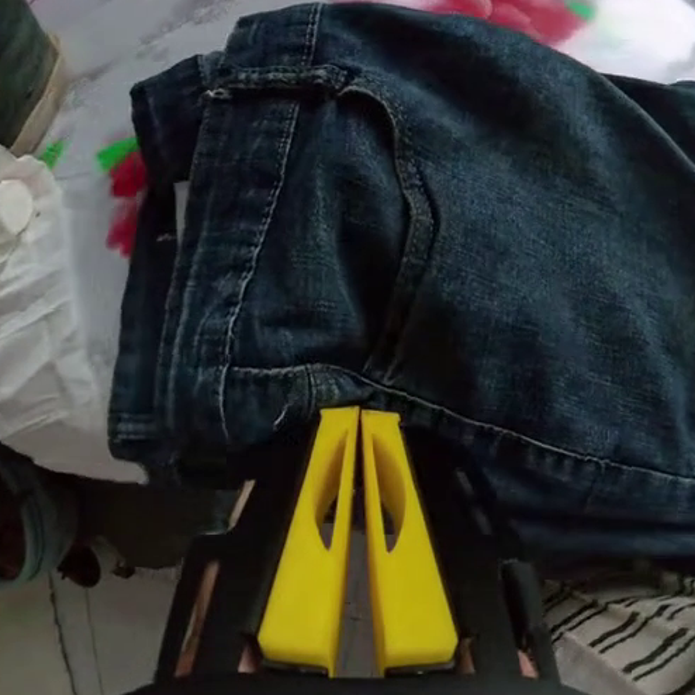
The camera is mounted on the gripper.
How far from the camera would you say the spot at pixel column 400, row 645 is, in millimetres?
About 53 millimetres.

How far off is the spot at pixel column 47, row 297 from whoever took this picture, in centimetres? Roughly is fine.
About 18 centimetres.

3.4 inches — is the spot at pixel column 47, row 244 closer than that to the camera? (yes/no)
No.

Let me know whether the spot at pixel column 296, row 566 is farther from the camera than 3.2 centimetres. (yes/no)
Yes.

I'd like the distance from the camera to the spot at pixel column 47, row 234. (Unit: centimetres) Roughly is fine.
About 18 centimetres.

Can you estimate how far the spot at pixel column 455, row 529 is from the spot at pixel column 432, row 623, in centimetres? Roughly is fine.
About 2 centimetres.

